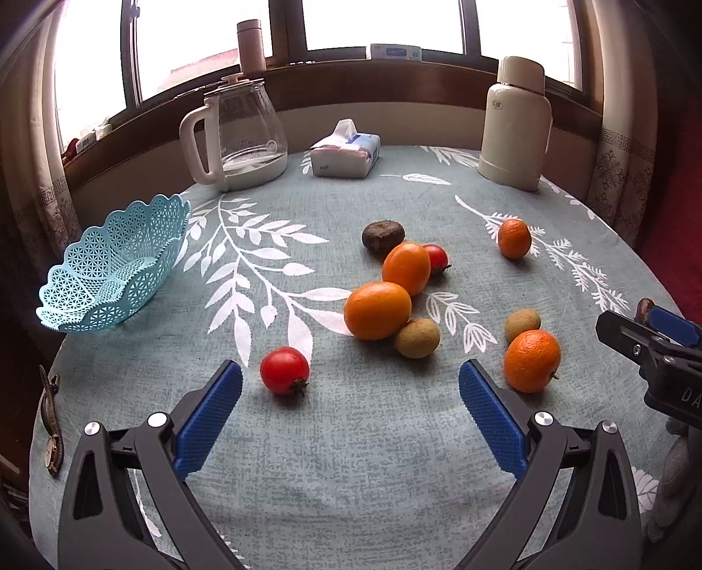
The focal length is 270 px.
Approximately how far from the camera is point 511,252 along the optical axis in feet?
0.749

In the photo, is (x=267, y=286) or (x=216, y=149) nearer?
(x=267, y=286)

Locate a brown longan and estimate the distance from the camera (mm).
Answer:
(417,337), 156 mm

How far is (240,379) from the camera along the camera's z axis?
4.26 inches

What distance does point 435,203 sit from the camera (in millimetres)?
318

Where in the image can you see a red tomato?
(284, 371)

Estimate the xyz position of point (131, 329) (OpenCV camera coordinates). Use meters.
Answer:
(-0.203, 0.039, 0.190)

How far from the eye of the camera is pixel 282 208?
326 millimetres

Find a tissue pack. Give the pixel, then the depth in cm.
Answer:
(346, 151), 37.9 cm

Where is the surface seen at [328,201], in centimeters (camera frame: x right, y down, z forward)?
(-2.5, -10.8, 32.7)

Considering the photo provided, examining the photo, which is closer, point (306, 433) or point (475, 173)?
point (306, 433)

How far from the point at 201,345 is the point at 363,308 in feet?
0.411

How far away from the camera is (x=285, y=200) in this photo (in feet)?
1.115

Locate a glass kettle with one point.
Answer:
[239, 131]

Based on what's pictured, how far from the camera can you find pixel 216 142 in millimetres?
354

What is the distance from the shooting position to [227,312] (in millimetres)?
205

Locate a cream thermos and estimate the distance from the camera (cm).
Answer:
(516,125), 31.7 cm

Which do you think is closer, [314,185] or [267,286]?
[267,286]

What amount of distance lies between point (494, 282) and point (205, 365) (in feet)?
0.791

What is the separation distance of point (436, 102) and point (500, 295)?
1.912ft

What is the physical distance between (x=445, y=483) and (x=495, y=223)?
28.2 centimetres

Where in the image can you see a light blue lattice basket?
[112, 267]

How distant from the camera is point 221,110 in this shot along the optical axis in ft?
1.078
